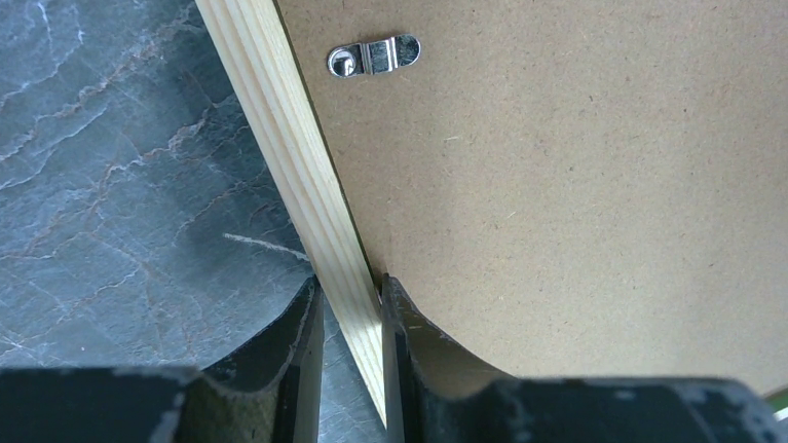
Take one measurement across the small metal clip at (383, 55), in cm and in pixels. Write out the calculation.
True size ≈ 2.5 cm
Edges: (328, 66), (420, 48)
Size in the image = √((420 - 328)² + (66 - 48)²) = 94 px
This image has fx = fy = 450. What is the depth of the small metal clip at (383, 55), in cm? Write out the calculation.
Depth = focal length · true size / size in the image = 450 · 2.5 / 94 = 12.0 cm
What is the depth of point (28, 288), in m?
0.13
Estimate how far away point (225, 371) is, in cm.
7.5
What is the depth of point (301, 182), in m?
0.12
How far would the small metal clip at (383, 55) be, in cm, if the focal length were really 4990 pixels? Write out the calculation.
Depth = focal length · true size / size in the image = 4990 · 2.5 / 94 = 132.7 cm
